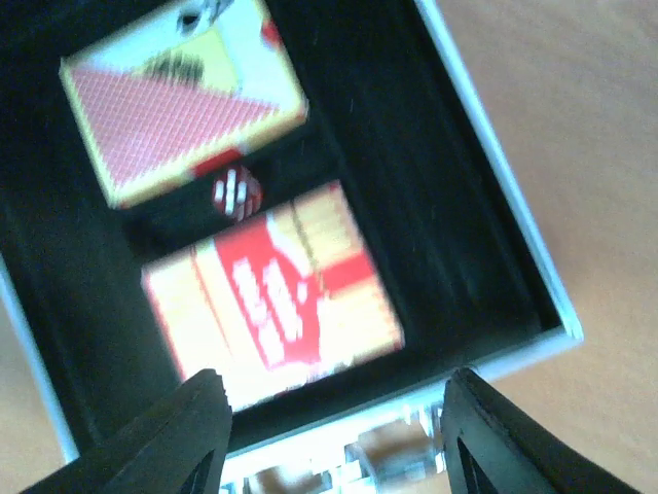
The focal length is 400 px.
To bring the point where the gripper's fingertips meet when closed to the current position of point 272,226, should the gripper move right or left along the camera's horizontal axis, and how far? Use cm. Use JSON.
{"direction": "left", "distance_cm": 2.3}

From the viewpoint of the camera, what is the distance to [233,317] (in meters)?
0.159

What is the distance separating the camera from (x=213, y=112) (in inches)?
6.26

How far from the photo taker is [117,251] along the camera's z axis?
18.6 centimetres

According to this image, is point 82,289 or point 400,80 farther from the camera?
point 82,289

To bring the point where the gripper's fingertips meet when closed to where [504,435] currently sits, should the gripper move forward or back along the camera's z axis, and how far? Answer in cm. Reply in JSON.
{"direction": "back", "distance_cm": 3.4}

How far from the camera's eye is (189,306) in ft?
0.530

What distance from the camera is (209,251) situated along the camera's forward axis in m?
0.161

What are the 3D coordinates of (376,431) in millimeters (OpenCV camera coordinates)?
(21, 83, 179)

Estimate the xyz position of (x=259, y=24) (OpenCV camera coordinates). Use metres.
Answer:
(-0.027, -0.087, 0.156)

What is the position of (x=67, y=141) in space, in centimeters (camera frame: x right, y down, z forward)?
(-12.6, -5.0, 19.2)

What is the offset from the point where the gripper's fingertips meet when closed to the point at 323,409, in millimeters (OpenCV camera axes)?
(-3, 29, 59)

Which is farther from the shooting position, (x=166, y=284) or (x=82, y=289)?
(x=82, y=289)

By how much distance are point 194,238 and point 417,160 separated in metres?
0.102

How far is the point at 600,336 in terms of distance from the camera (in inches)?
6.55

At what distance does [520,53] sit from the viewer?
0.170m

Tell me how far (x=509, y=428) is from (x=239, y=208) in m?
0.137

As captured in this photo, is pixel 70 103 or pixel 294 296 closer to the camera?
pixel 294 296

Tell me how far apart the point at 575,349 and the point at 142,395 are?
0.193m

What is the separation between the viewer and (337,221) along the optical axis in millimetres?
155

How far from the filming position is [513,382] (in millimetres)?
171

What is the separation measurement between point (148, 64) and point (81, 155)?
6.2 cm

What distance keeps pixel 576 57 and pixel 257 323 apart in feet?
0.562

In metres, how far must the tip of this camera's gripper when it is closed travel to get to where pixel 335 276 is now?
0.063

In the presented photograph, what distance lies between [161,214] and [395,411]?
12.6 centimetres
